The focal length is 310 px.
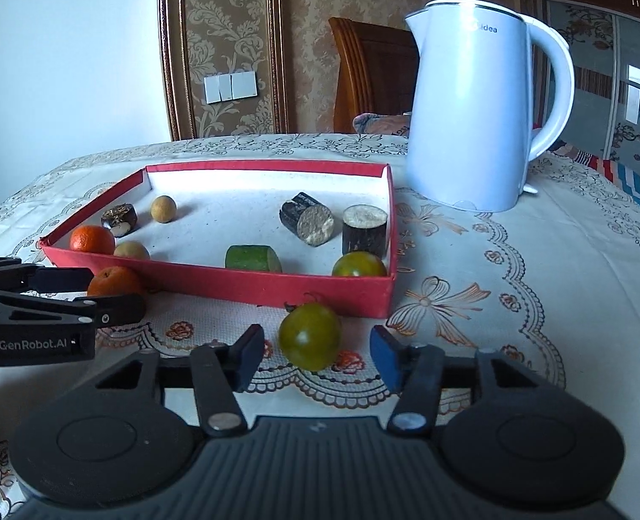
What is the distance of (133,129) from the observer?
814 millimetres

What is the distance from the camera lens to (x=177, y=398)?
0.135 m

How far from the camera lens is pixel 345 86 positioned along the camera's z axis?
3.503 ft

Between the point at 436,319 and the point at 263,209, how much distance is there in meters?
0.198

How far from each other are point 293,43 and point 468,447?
4.030ft

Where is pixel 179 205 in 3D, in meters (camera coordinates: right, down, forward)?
(-0.161, -0.062, 0.331)

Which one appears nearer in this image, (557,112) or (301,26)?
(557,112)

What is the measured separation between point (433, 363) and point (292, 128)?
1163 millimetres

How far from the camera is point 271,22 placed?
2.712 feet

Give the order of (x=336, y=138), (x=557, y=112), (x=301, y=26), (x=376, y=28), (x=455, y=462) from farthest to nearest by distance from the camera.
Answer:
(x=376, y=28) → (x=301, y=26) → (x=336, y=138) → (x=557, y=112) → (x=455, y=462)

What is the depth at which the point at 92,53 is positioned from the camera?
2.044ft

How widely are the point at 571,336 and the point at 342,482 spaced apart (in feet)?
0.674

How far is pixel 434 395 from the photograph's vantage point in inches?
2.58

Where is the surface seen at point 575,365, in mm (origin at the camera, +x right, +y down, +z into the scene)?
(160, 67, 140)

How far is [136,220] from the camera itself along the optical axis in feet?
0.953

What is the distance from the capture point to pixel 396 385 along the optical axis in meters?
0.093

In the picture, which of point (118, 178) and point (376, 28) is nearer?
point (118, 178)

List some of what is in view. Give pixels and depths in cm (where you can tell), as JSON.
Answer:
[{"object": "patterned lace cloth", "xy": [496, 283]}, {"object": "green tomato", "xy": [310, 336], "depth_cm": 14.7}]
